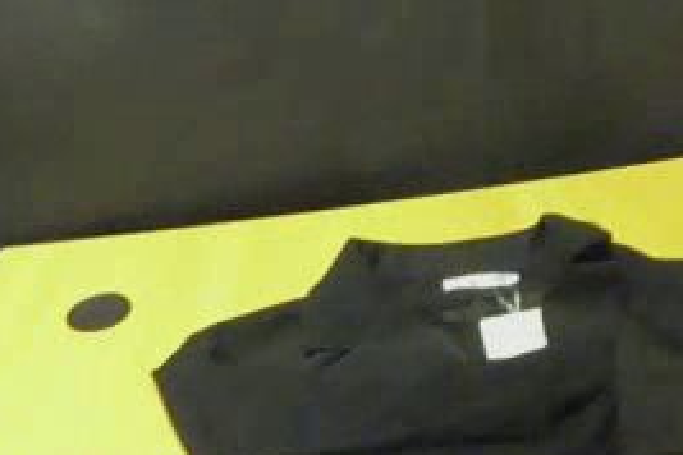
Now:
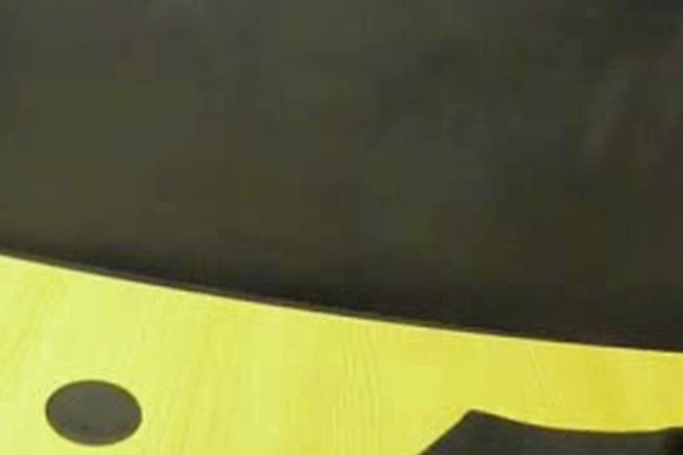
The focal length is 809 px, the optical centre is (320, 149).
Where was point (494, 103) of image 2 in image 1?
[339, 24]
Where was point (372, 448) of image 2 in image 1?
[302, 279]
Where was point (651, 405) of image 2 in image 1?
[544, 211]
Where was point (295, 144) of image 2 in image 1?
[212, 97]
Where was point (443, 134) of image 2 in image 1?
[313, 57]
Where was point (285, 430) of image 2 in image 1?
[237, 300]
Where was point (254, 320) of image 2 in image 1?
[218, 225]
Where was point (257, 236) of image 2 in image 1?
[215, 172]
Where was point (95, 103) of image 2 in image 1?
[68, 111]
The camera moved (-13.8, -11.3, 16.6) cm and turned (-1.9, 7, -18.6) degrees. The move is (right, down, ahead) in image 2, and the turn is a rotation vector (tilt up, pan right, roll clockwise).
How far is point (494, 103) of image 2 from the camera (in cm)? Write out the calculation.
In image 1: (339, 24)
Lens distortion: too large to triangulate
Estimated depth ≈ 52.1 cm
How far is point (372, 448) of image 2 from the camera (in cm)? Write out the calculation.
In image 1: (302, 279)
Lens distortion: too large to triangulate
Estimated depth ≈ 40.1 cm
